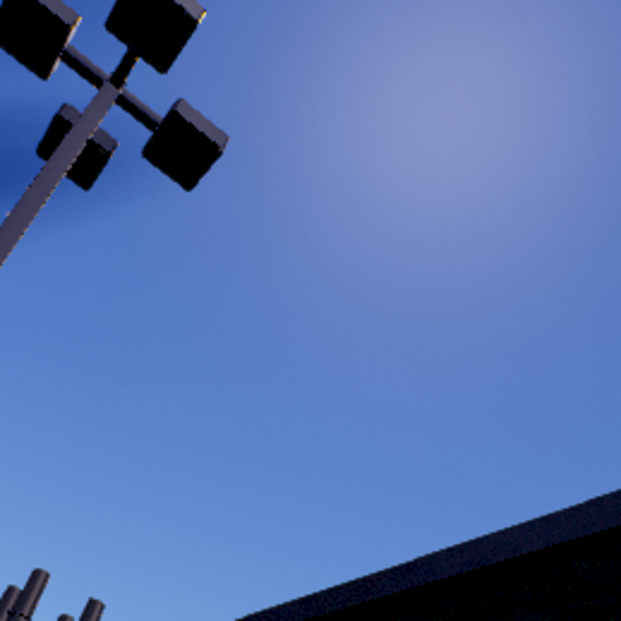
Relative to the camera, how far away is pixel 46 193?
6598 mm

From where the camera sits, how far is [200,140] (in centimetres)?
801

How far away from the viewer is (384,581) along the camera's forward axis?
470 cm

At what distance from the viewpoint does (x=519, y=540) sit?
13.4 feet

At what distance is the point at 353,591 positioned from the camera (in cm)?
488
